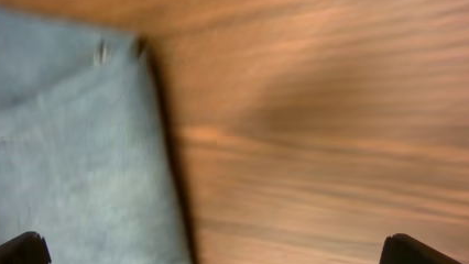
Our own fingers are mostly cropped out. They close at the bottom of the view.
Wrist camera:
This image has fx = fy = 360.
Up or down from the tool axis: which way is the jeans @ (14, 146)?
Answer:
Go down.
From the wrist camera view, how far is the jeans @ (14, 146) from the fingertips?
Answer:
30.8 cm away.
